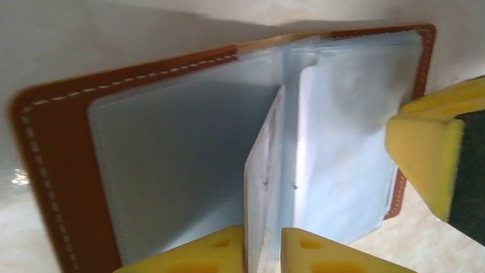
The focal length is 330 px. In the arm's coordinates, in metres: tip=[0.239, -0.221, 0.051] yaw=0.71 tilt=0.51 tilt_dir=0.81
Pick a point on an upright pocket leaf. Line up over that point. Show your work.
Upright pocket leaf: at (268, 153)
Going straight down, the gripper lands at: (221, 184)
Offset right in the picture: about 0.018 m
Offset up in the picture: about 0.011 m
Picture right, in the arm's axes = (cos(yaw), sin(yaw)) = (cos(0.71), sin(0.71)) = (0.758, 0.652)
Picture up, in the arm's axes = (-sin(yaw), cos(yaw)) = (-0.652, 0.758)
Move = offset right * picture right + offset up * picture up = 0.018 * (0.758, 0.652) + 0.011 * (-0.652, 0.758) = (0.006, 0.020) m
New position = tip + move = (0.239, -0.221) + (0.006, 0.020) = (0.245, -0.201) m
Distance to move = sqrt(0.006^2 + 0.020^2) = 0.021 m
Already lined up (within 0.02 m)? 0.021 >= 0.02, so no
